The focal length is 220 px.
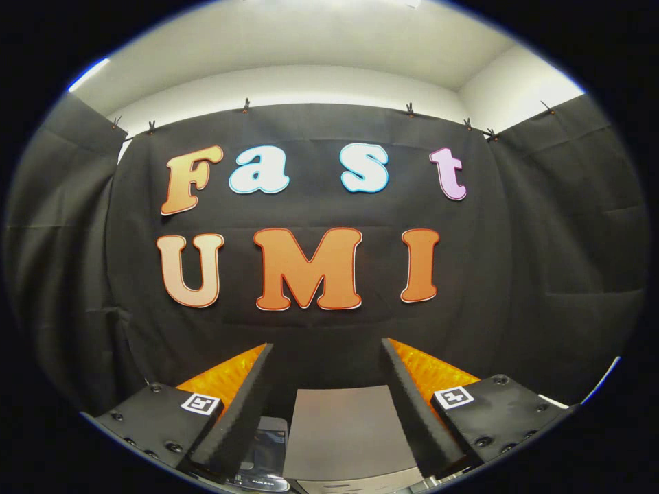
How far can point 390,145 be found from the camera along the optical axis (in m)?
0.678

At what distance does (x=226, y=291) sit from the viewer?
23.74 inches

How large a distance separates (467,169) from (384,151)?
1.271ft

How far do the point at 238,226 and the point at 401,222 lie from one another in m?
0.492

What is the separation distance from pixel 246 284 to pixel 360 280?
1.101 feet

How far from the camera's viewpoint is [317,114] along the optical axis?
66.2 centimetres

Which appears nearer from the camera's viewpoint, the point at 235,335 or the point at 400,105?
the point at 235,335

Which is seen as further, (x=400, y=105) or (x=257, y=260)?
(x=400, y=105)

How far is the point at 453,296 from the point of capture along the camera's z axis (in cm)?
66.3

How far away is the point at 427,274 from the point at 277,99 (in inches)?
39.28

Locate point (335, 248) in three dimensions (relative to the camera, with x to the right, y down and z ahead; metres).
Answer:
(0.016, 0.005, 0.624)

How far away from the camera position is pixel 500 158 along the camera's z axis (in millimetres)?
712

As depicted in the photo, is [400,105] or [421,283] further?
[400,105]

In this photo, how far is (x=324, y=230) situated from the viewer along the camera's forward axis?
628mm

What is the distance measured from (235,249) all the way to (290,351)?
0.394 m

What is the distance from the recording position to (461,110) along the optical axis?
845 mm

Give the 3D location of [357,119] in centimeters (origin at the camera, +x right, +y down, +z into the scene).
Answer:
(10.6, -53.4, 67.5)

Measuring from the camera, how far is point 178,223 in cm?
59.8

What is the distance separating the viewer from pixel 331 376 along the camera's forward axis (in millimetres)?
606

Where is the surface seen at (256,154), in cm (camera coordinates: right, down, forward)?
(-23.5, -34.3, 62.9)

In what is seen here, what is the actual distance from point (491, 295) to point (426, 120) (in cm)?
86.6
